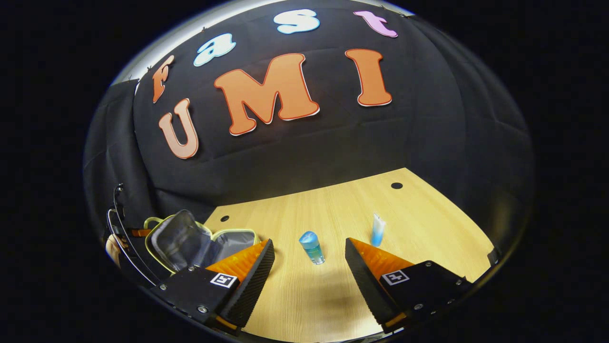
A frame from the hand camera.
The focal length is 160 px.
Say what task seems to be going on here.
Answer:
Packing small items into a case
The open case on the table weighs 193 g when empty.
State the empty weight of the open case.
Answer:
193 g
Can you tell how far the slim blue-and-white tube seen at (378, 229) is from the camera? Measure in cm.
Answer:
33.9 centimetres
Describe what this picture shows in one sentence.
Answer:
A fisheye view shows a two-fingered gripper with orange and black fingers over a wooden table holding an open grey case with yellow-green trim, a small blue-capped bottle and a slim blue-and-white tube, in front of a black curtain with colourful letters reading "Fast UMI".
